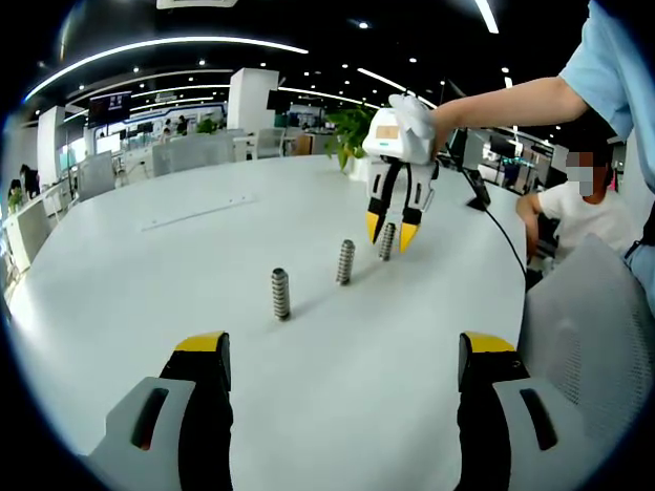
| range to the spot at pixel column 216, row 71 | 406 cm |
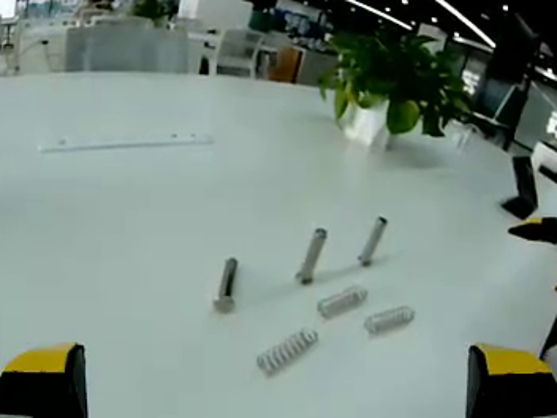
| range to the spot at pixel column 89, row 75 | 87 cm |
